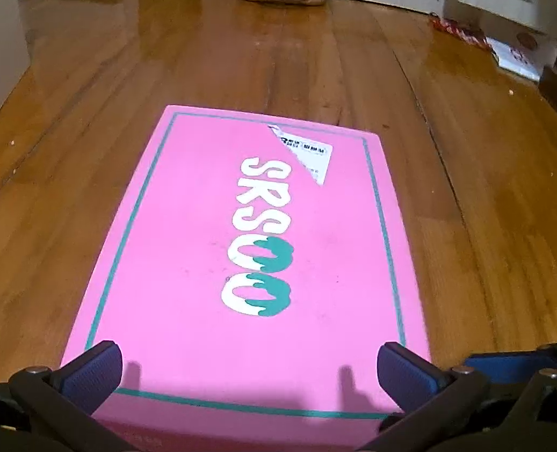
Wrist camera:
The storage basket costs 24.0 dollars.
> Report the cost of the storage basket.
24.0 dollars
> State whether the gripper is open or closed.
Open
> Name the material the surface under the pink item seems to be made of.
Polished wood
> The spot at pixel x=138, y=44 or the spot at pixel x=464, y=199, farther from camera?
the spot at pixel x=138, y=44
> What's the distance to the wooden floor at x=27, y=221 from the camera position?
roughly 39.9 cm
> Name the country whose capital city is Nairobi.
Kenya
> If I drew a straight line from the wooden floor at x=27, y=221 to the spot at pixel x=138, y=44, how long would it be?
roughly 53.9 cm
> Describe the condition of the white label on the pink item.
The label is torn, with only part of it left.
